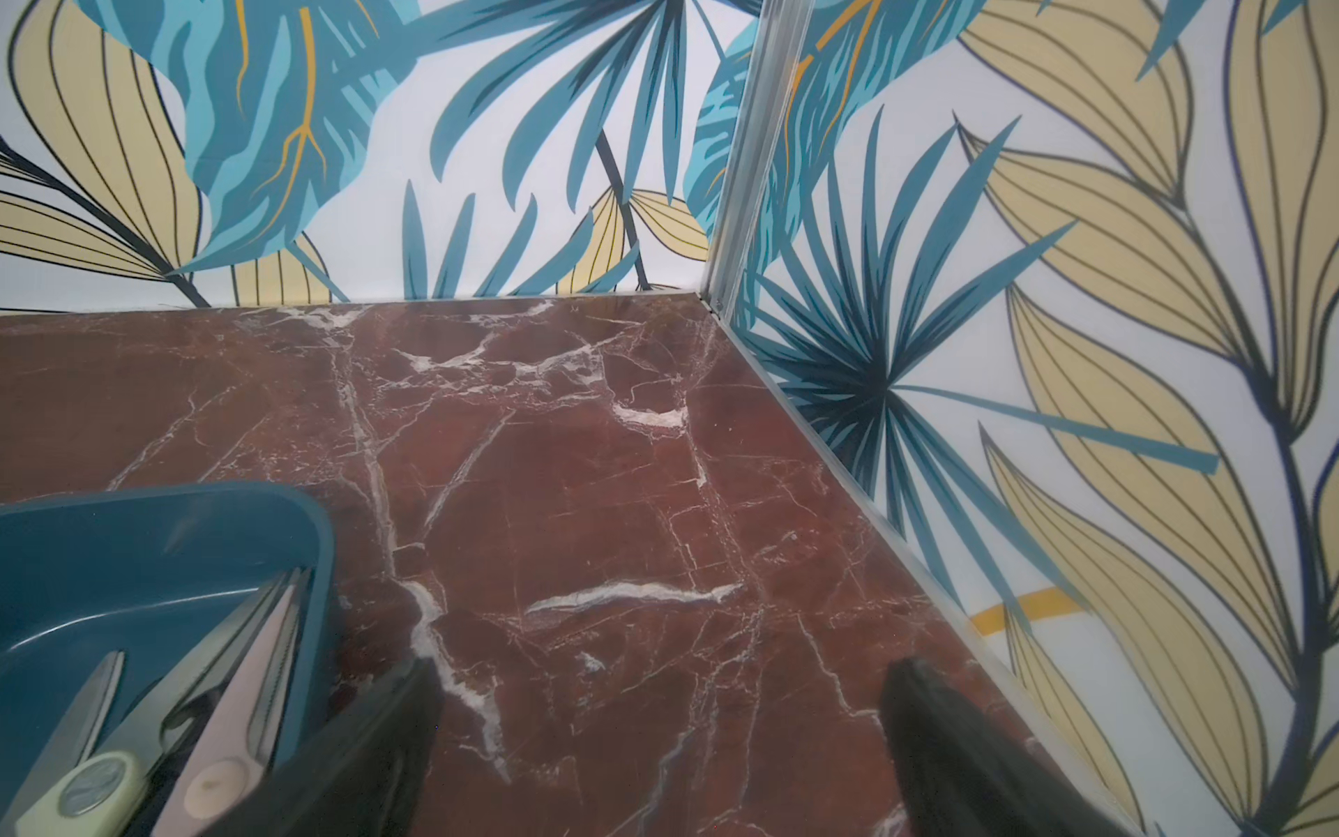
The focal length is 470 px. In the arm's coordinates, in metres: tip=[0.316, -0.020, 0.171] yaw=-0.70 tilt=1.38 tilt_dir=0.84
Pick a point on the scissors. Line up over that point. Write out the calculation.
Scissors: pixel (100, 809)
Going straight down, the gripper lands: below the picture
Error right in the picture ≈ -0.173 m
Error up in the picture ≈ 0.003 m
Picture right, in the arm's axes = (cos(yaw), sin(yaw)) = (cos(-0.70), sin(-0.70)) = (0.765, -0.644)
Picture up, in the arm's axes = (-sin(yaw), cos(yaw)) = (0.644, 0.765)
Move = error right · picture right + error up · picture up = -0.173 · (0.765, -0.644) + 0.003 · (0.644, 0.765) = (-0.130, 0.114) m
Goal = tip + move = (0.316, -0.020) + (-0.130, 0.114) = (0.186, 0.094) m
Length of the move = √((-0.130)² + 0.114²) = 0.173 m
Lined up before moving (within 0.02 m)? 0.173 ≥ 0.02, so no
